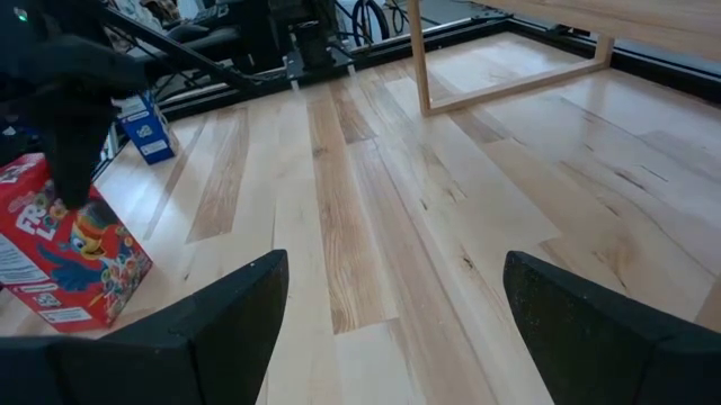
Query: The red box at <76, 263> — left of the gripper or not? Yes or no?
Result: Yes.
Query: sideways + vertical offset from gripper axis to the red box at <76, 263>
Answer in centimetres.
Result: 22.2 centimetres to the left, 7.8 centimetres down.
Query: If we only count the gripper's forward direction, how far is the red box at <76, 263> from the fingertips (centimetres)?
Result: Approx. 13.6 centimetres.
